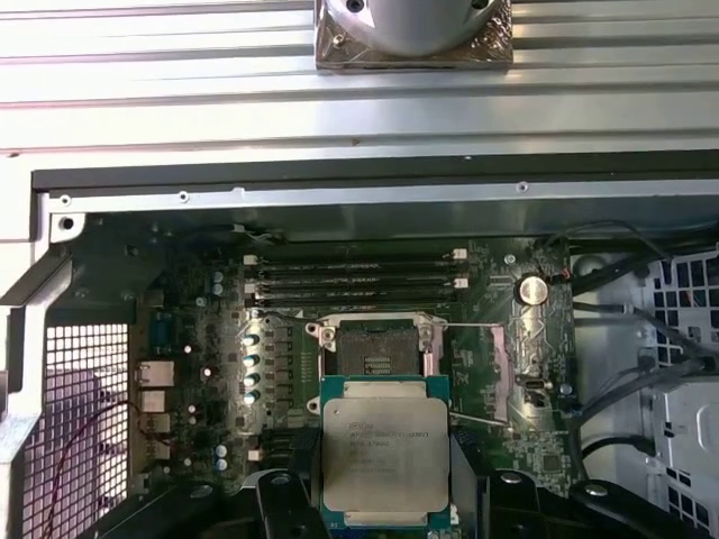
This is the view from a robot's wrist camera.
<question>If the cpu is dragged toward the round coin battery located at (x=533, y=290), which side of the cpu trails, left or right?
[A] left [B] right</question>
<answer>A</answer>
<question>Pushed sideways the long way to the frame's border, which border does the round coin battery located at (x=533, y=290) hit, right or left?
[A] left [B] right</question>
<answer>A</answer>
